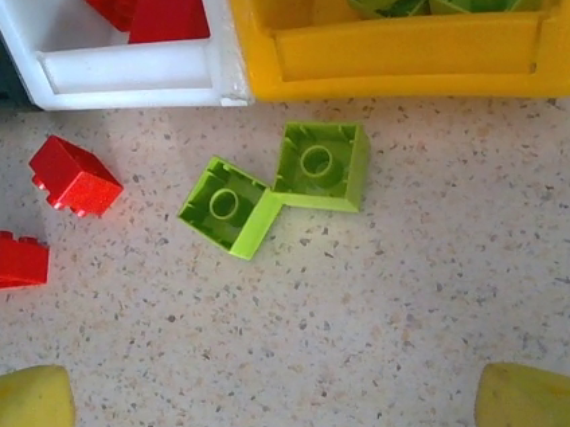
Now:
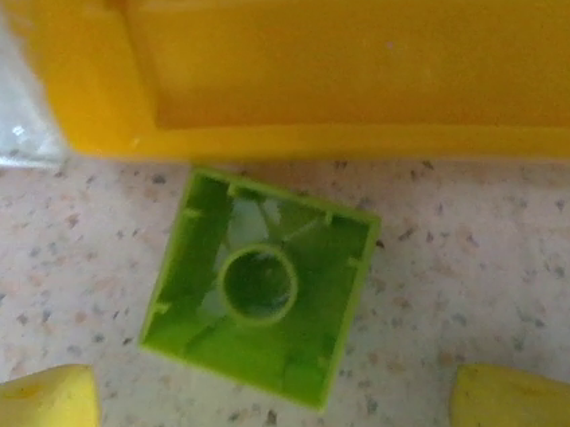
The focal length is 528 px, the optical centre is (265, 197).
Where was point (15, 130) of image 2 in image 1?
[234, 85]
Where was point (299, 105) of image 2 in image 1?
[331, 71]
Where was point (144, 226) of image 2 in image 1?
[276, 147]
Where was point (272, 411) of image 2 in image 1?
[326, 227]
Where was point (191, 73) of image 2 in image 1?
[295, 60]
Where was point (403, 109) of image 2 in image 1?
[367, 71]
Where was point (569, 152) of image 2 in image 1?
[431, 86]
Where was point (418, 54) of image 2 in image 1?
[369, 50]
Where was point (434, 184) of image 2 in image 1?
[408, 124]
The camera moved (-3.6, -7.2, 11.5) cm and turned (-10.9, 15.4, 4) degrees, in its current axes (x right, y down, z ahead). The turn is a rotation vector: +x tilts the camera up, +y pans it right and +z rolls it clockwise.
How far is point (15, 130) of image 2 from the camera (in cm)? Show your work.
Same point in image 1: (234, 85)
Lens distortion: small
With the camera's turn undone = (234, 85) rotated by (10.9, -15.4, -4) degrees = (66, -28)
Parallax in y = -28 - 130 = -158 px
Pixels from centre = -28 - 197 = -225 px
Depth = (focal length * move down - pixels from centre * move ahead) / parallax = (528 * (-7.2) - (-225) * 11.5) / (-158) = (-3801.6 - (-2587.5)) / (-158) = -1214.1 / (-158) = 7.7 cm
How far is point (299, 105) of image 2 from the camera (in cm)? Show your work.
Same point in image 1: (331, 71)
Lens distortion: small
With the camera's turn undone = (331, 71) rotated by (10.9, -15.4, -4) degrees = (174, -43)
Parallax in y = -43 - 105 = -148 px
Pixels from centre = -43 - 197 = -240 px
Depth = (focal length * move down - pixels from centre * move ahead) / parallax = (528 * (-7.2) - (-240) * 11.5) / (-148) = (-3801.6 - (-2760)) / (-148) = -1041.6 / (-148) = 7.0 cm
